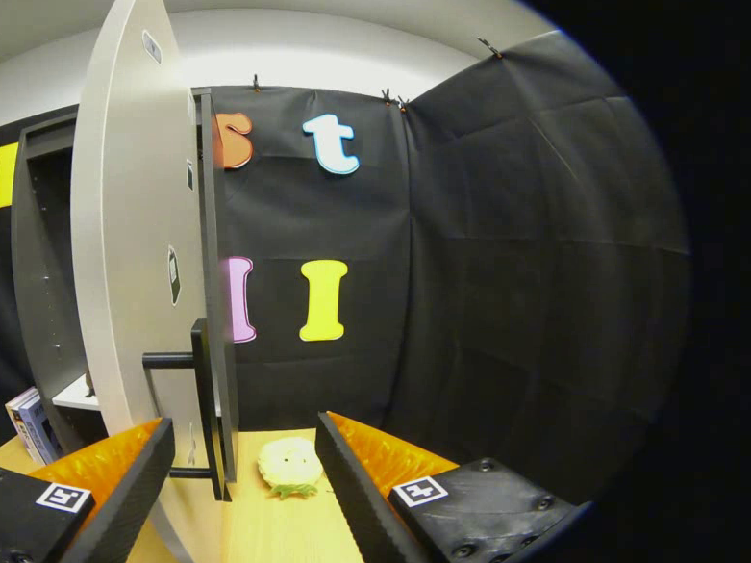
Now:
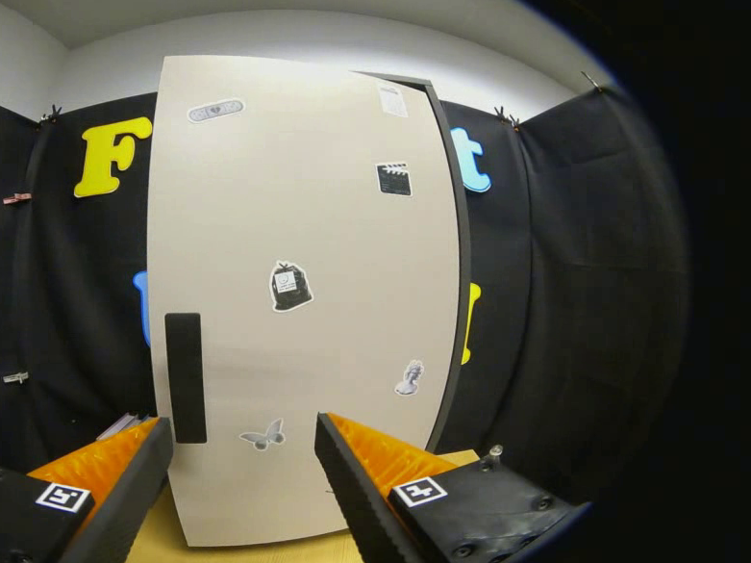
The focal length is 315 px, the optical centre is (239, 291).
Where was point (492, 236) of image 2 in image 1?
[361, 214]
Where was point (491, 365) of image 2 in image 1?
[373, 340]
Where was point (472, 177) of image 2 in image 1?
[335, 160]
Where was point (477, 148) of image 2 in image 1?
[347, 132]
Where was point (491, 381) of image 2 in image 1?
[376, 356]
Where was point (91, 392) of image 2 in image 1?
[16, 377]
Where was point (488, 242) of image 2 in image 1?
[355, 220]
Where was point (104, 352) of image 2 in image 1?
[18, 341]
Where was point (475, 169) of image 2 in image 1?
[341, 153]
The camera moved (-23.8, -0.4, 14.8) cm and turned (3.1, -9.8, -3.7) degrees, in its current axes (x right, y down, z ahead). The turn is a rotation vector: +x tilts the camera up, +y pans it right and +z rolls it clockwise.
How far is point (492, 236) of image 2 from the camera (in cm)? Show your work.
Same point in image 1: (361, 214)
Lens distortion: too large to triangulate
Estimated depth: about 79.0 cm
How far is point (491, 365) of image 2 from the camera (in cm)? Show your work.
Same point in image 1: (373, 340)
Lens distortion: too large to triangulate
Estimated depth: about 81.7 cm
